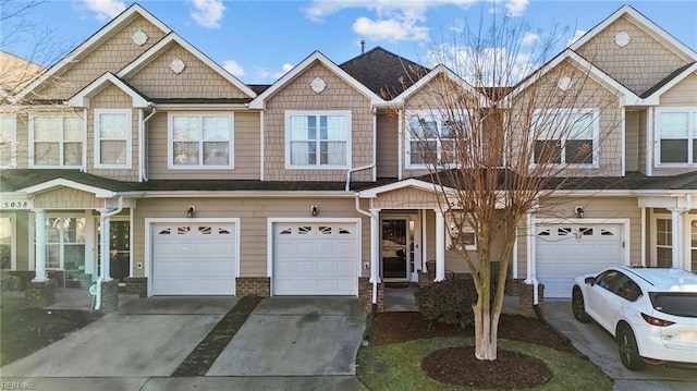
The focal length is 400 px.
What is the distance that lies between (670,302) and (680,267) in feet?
15.0

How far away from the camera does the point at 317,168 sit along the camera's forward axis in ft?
40.6

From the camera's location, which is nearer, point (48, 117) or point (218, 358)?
point (218, 358)

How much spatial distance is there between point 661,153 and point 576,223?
133 inches

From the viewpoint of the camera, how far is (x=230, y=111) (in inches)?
493

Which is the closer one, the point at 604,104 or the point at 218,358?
the point at 218,358

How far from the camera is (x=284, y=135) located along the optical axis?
40.5 feet

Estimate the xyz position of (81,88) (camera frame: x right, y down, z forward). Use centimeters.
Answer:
(-903, -360, 1359)

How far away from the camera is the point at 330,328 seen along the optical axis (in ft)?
30.9

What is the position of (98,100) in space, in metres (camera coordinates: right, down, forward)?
(-7.66, -2.90, 12.34)

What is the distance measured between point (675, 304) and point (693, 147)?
7.52 metres

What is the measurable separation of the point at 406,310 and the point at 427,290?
140 centimetres

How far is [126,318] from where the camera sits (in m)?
10.3

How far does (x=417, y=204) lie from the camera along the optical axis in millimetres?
10289

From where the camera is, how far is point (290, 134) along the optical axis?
40.6 feet

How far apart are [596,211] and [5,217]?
60.8 ft

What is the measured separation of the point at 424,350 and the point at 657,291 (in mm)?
4202

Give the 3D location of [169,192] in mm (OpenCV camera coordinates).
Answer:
(-5152, -94, 11578)

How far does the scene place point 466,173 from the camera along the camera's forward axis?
21.8 feet

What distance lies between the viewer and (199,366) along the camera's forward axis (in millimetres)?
7594

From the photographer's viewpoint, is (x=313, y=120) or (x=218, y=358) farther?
(x=313, y=120)
